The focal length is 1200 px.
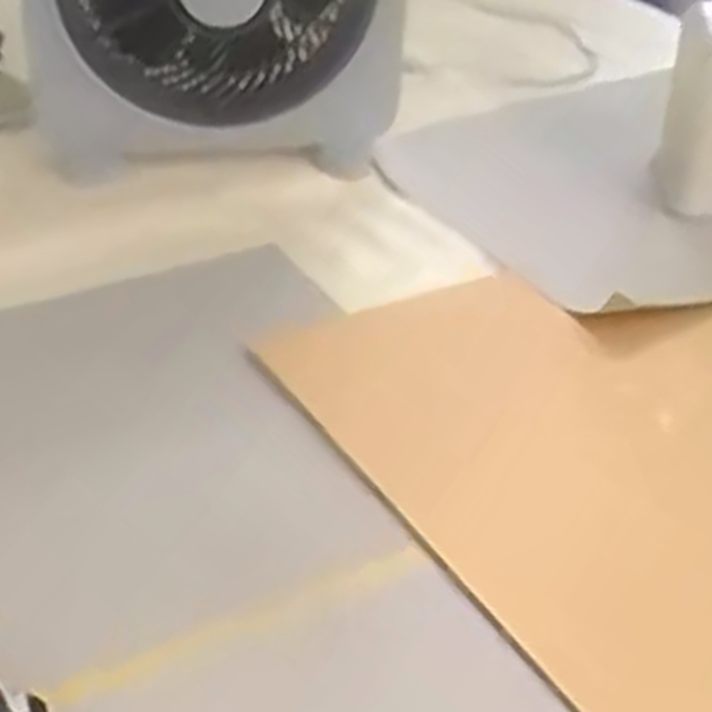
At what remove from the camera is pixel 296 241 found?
1.007 m

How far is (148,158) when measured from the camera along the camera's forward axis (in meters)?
1.066

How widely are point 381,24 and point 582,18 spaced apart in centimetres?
40.8

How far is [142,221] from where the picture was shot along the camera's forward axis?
1.045 m

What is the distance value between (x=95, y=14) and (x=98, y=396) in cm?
34.9

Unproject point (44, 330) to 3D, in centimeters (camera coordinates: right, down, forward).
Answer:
(-23.8, -2.0, 92.3)

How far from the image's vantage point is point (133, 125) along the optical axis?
105.6 centimetres

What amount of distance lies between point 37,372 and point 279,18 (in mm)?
380

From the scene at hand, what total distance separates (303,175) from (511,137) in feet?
0.906

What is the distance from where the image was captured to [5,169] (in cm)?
106.7

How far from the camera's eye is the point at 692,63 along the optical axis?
1.131 metres

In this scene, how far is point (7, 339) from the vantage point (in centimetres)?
92.7

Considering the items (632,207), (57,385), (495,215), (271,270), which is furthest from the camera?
(495,215)

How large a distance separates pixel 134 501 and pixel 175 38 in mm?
408

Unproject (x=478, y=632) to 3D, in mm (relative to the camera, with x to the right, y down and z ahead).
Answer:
(65, 147, 658)

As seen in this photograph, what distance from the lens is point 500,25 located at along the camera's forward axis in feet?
4.852

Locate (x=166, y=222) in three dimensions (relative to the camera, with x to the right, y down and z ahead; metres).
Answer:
(-0.166, -0.116, 1.042)

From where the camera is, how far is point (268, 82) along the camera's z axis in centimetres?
106.4

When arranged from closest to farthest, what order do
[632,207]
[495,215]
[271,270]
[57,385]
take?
[57,385] < [271,270] < [632,207] < [495,215]

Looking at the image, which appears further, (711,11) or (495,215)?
(495,215)

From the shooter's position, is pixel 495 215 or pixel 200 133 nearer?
pixel 200 133

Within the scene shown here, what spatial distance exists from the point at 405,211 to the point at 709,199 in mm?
414
